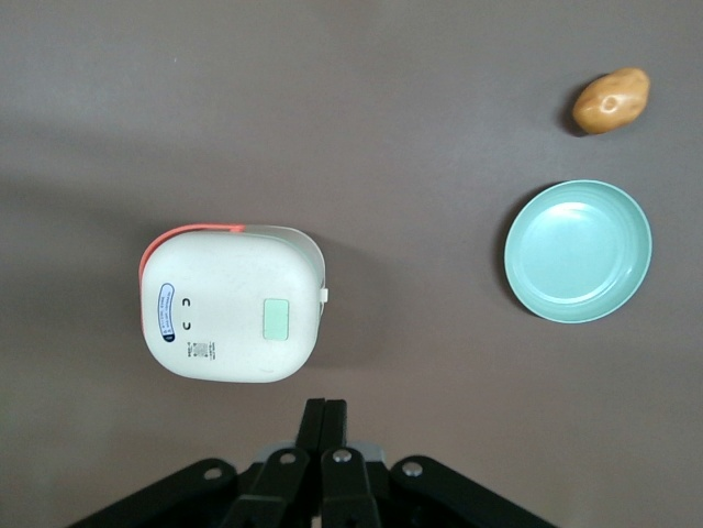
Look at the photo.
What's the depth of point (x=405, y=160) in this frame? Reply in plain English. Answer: Point (x=405, y=160) sits about 58.4 centimeters away.
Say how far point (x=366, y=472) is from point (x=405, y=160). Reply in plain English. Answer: I get 52.4 centimeters.
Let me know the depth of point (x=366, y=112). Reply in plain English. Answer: Its depth is about 57.5 centimeters.
